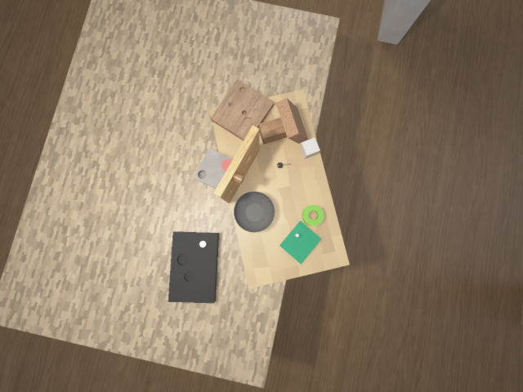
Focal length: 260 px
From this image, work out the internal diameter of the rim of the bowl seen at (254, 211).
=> About 0.129 meters
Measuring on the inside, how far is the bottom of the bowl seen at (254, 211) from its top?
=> About 0.040 meters
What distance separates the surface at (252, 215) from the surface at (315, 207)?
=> About 0.210 meters
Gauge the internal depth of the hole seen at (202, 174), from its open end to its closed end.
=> About 0.020 meters
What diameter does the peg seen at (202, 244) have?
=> About 0.019 meters
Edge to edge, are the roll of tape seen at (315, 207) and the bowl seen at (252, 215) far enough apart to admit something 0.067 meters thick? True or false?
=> True
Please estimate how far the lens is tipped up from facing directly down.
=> About 6°
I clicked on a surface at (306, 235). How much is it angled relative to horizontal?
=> About 0°
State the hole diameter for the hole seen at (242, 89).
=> About 0.022 meters
